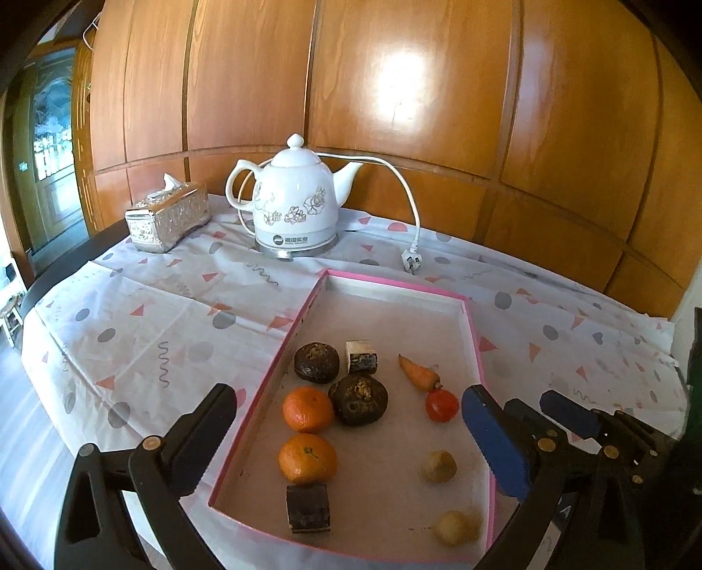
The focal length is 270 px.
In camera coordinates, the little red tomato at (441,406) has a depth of 20.7 centimeters.
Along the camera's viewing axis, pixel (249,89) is 42.6 centimeters out.
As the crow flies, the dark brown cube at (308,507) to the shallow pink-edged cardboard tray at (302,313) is 19.3 centimeters.
